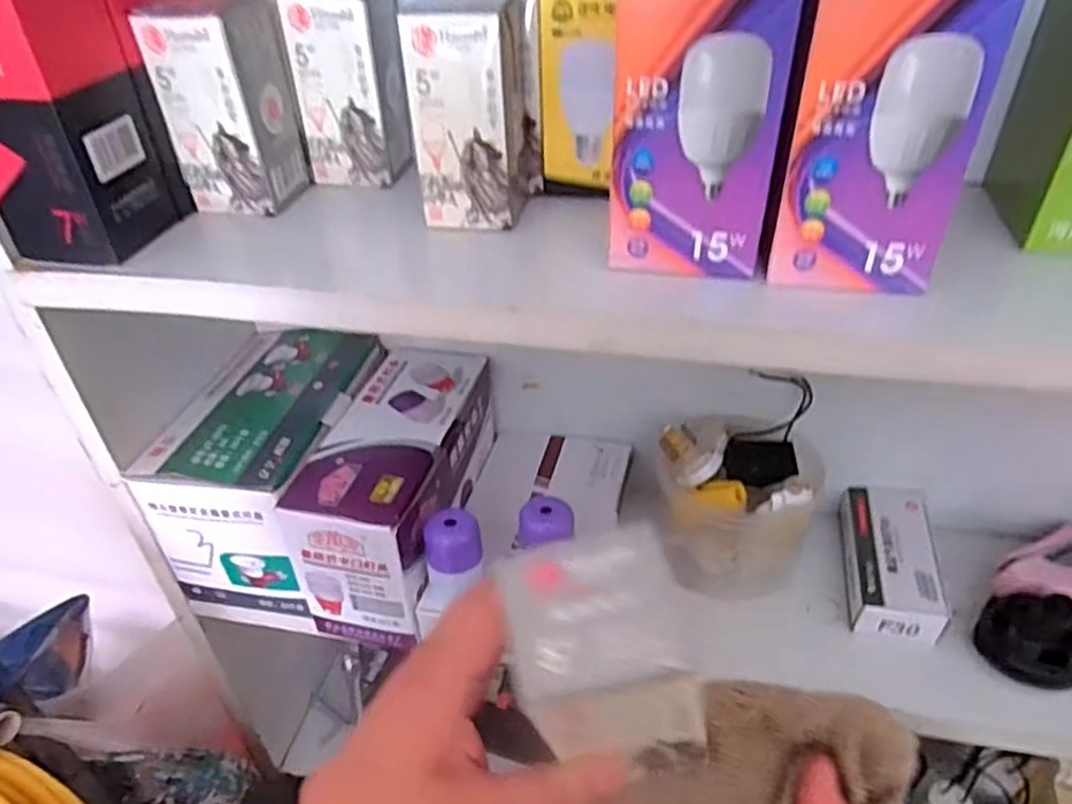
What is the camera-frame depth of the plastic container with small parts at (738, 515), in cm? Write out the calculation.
Edges: (738, 419), (739, 599)
Actual span across the view ≈ 13.2 cm
Apparent span = sqrt((739 - 738)^2 + (599 - 419)^2) = 180 px
Focal length ≈ 750 px
Depth = focal length * actual span / apparent span = 750 * 13.2 / 180 = 55.0 cm
